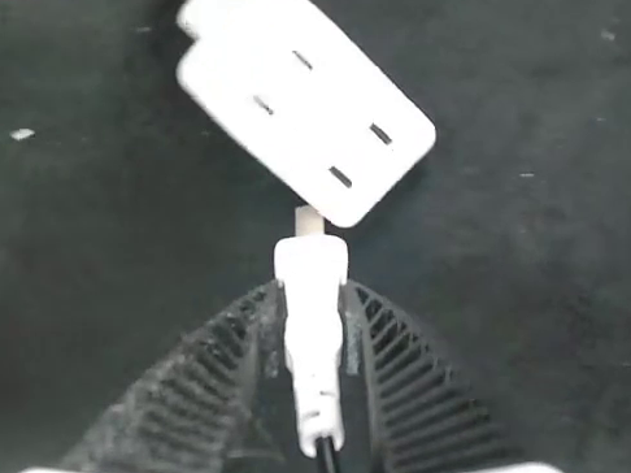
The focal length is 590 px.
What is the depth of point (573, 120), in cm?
14.0
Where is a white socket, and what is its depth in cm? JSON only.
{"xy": [305, 96], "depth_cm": 13.1}
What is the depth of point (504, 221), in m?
0.146
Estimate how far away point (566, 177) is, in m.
0.143
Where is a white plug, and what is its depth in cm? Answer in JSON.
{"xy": [310, 309], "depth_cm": 12.3}
